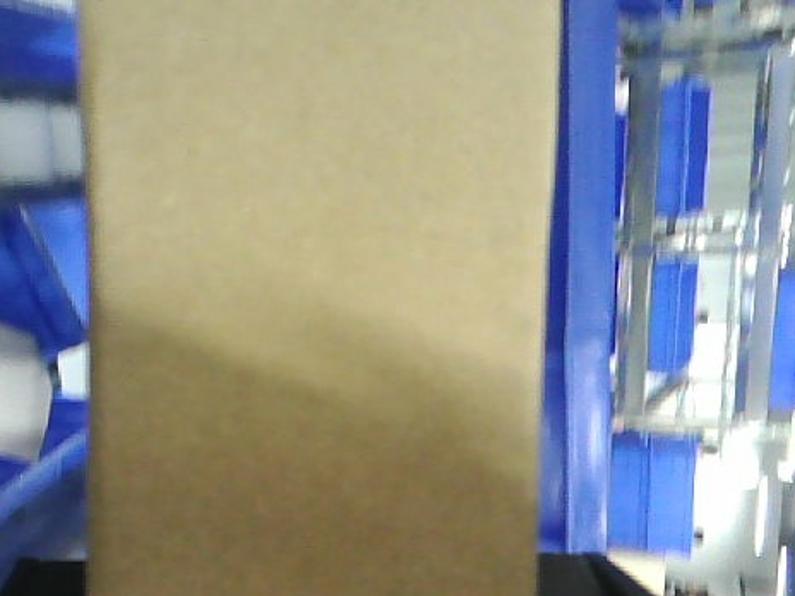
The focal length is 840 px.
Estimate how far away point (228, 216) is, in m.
0.090
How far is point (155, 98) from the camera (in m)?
0.089
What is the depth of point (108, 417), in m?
0.092
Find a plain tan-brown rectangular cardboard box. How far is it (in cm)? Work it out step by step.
Position in the image: (317, 413)
Edges: (91, 411), (538, 411)
Size in the image = 538 − 91 = 447 px
Actual size ≈ 4.9 cm
Depth = focal length × actual size / size in the image = 840 × 4.9 / 447 = 9.2 cm
